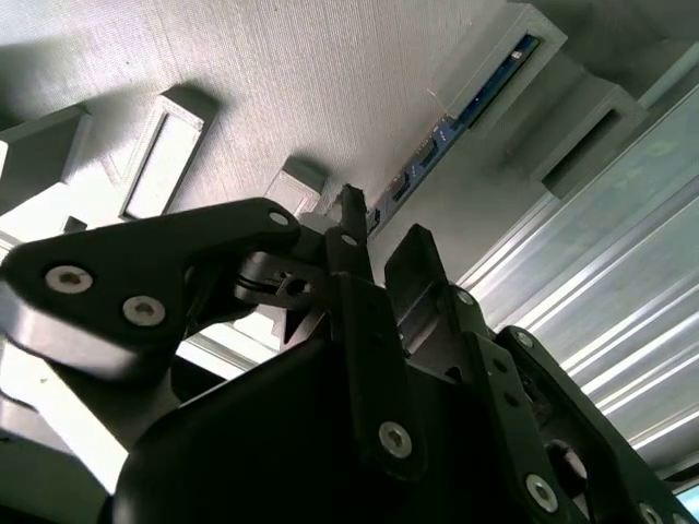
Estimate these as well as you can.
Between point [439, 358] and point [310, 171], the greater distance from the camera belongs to point [310, 171].
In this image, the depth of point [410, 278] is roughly 14 centimeters.
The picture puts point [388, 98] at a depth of 15 centimeters.
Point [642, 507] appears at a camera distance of 8 centimeters.
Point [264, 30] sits 14 centimeters from the camera.
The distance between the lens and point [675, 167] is 17 centimeters.
